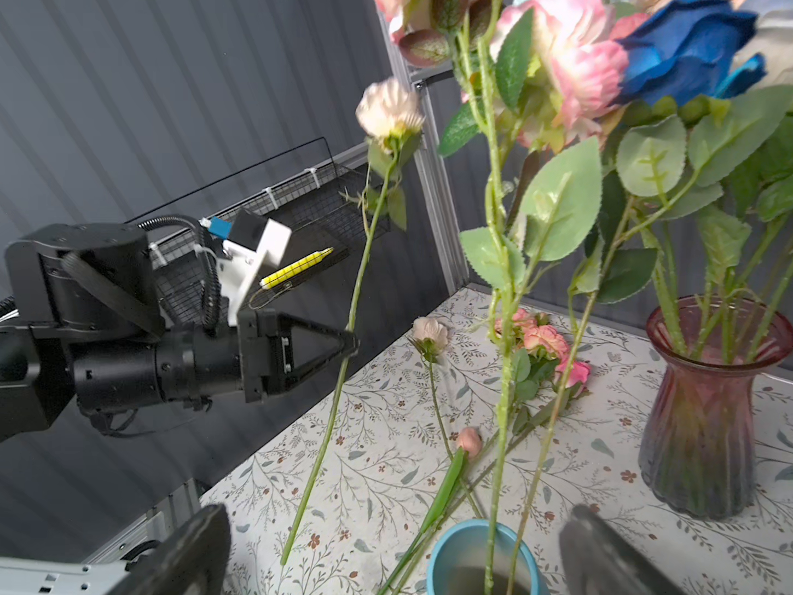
To swap the places of the pale rose at pixel (388, 110) and the vase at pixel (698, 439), which way in the image must the vase move, left or right?
A. left
B. right

A

Suppose the gripper picks items starting from the bottom of the frame and working up. Which of the pale rose at pixel (388, 110) or the vase does it pick second?
A. the pale rose
B. the vase

A

Would the pale rose at pixel (388, 110) need a longer hook than the dark blue rose at pixel (683, 46) to pull it in to the camera?
A. yes
B. no

A

If the screen darkens row by row starting at the top, which of the pale rose at pixel (388, 110) or the vase goes dark first?
A. the pale rose
B. the vase

A

In a left-right mirrored copy of the photo, which side of the dark blue rose at pixel (683, 46) is the pale rose at pixel (388, 110) on, right or left?
A. left
B. right

B

Would you be wrong to say the vase is in neither the centre nor the right of the picture?
A. no
B. yes

B

